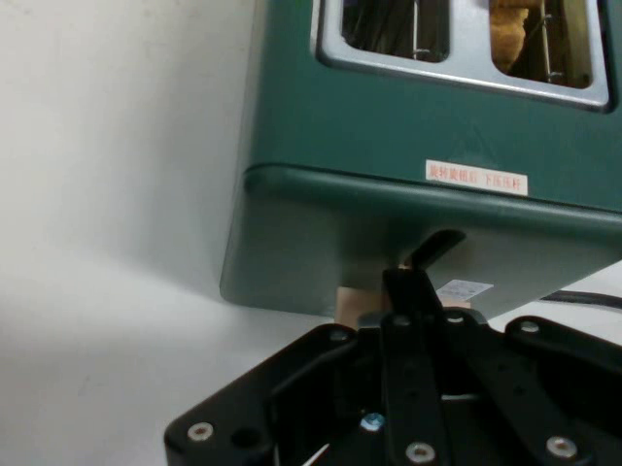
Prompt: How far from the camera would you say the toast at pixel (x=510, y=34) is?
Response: roughly 19.5 cm

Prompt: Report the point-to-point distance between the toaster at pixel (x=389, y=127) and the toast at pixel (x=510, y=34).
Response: roughly 7.0 cm

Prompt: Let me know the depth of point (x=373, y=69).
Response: roughly 16.2 cm

